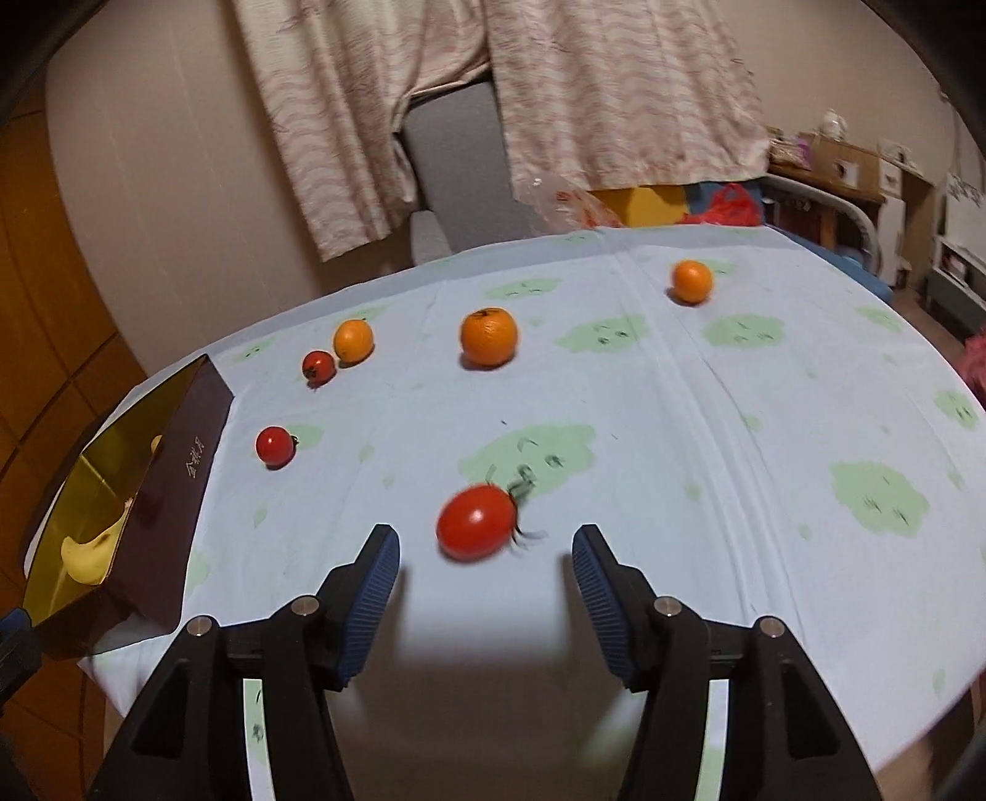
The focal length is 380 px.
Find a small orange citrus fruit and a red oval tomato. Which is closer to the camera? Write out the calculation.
Small orange citrus fruit: pixel (487, 334), depth ≈ 23.5 cm
Red oval tomato: pixel (477, 521), depth ≈ 13.8 cm
Depths: 13.8 < 23.5
Closer: red oval tomato
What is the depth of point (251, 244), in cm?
105.3
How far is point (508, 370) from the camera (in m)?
0.245
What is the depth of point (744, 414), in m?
0.166
